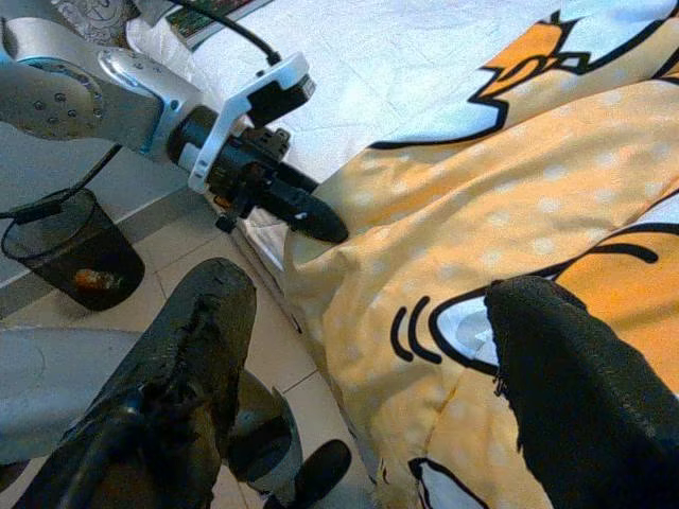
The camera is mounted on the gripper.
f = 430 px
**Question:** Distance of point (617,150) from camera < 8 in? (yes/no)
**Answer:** No

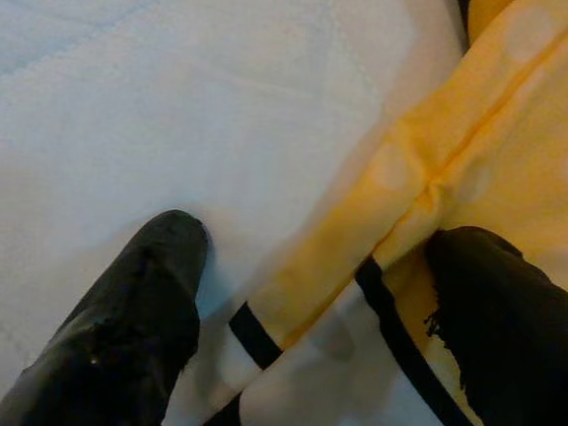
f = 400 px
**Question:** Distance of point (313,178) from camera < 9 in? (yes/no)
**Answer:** Yes

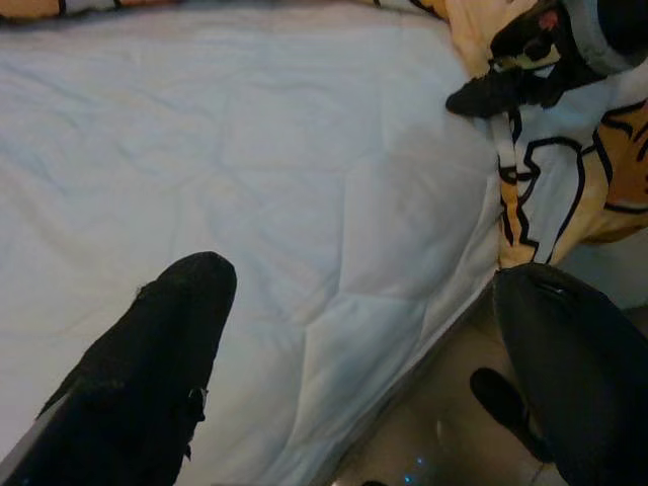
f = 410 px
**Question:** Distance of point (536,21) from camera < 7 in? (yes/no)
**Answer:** No

